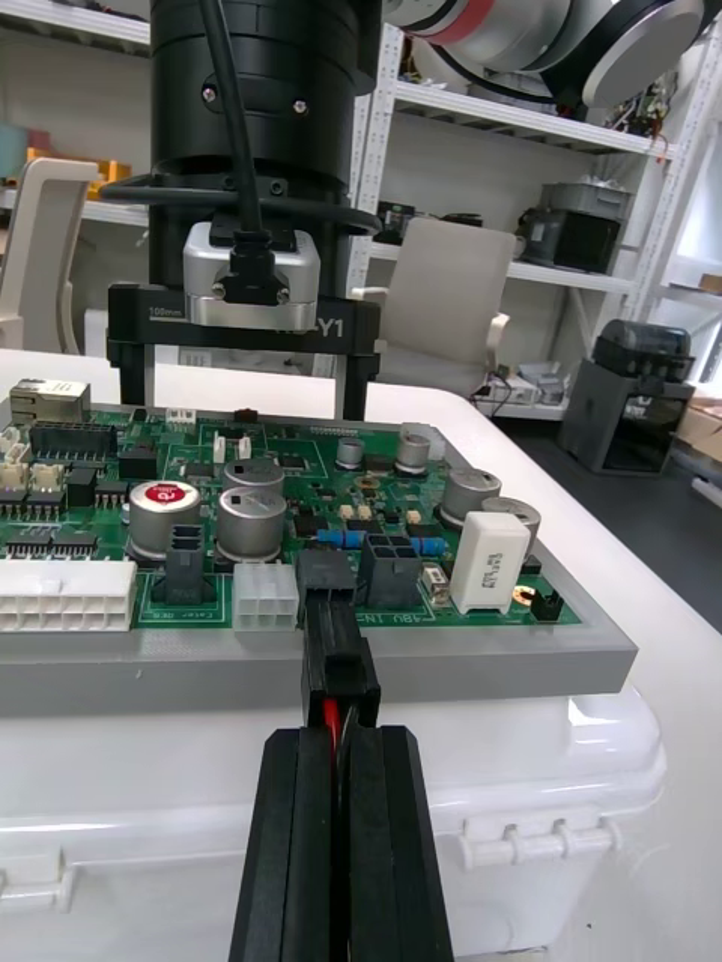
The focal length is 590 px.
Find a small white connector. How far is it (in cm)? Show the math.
Pixel: (26, 595)
Edge pixels: (68, 559), (68, 630)
Apparent size = 630 - 559 = 71 px
Physical size: about 1.6 cm
Depth = focal length * physical size / apparent size = 590 * 1.6 / 71 = 13.3 cm
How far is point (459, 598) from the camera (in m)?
0.15
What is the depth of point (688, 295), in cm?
294.2
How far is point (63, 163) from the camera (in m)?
1.11
